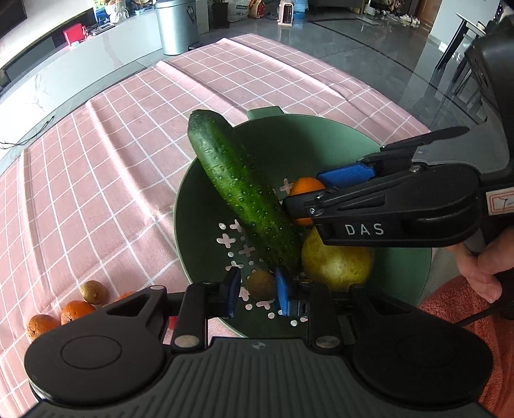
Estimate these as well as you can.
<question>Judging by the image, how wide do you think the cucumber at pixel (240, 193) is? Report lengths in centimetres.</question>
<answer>about 3.4cm</answer>
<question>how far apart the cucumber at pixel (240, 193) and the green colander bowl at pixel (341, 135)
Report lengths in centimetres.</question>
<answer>about 11.8cm</answer>
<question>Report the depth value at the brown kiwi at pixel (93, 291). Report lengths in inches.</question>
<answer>about 7.0in</answer>
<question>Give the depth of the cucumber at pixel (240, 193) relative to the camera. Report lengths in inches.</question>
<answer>about 6.5in</answer>
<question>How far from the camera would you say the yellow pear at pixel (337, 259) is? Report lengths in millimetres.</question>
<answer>about 163mm</answer>
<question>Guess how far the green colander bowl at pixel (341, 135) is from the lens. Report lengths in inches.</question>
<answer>about 8.2in</answer>
